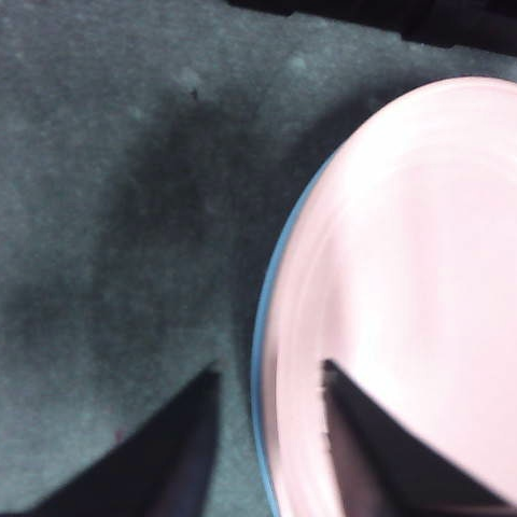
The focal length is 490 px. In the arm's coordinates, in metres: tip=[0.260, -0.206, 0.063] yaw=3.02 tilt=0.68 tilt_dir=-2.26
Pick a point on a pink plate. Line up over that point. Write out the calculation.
Pink plate: at (459, 292)
Going straight down, the gripper lands at: (260, 375)
Offset right in the image ≈ 0.094 m
Offset up in the image ≈ 0.031 m
Image right, in the arm's axes = (cos(yaw), sin(yaw)) = (cos(3.02), sin(3.02)) = (-0.993, 0.121)
Image up, in the arm's axes = (-sin(yaw), cos(yaw)) = (-0.121, -0.993)
Move = offset right × image right + offset up × image up = 0.094 × (-0.993, 0.121) + 0.031 × (-0.121, -0.993) = (-0.097, -0.019) m
Goal = tip + move = (0.260, -0.206) + (-0.097, -0.019) = (0.163, -0.225) m
Distance to move = √((-0.097)² + (-0.019)²) = 0.099 m
Lined up before moving (within 0.02 m)? 0.099 ≥ 0.02, so no
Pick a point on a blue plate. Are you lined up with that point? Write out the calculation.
Blue plate: at (262, 324)
Going straight down, the gripper lands at: (260, 375)
Offset right in the image ≈ 0.001 m
Offset up in the image ≈ 0.014 m
Image right, in the arm's axes = (cos(yaw), sin(yaw)) = (cos(3.02), sin(3.02)) = (-0.993, 0.121)
Image up, in the arm's axes = (-sin(yaw), cos(yaw)) = (-0.121, -0.993)
Move = offset right × image right + offset up × image up = 0.001 × (-0.993, 0.121) + 0.014 × (-0.121, -0.993) = (-0.003, -0.014) m
Goal = tip + move = (0.260, -0.206) + (-0.003, -0.014) = (0.257, -0.220) m
Distance to move = √((-0.003)² + (-0.014)²) = 0.014 m
Lined up (within 0.02 m)? 0.014 < 0.02, so yes
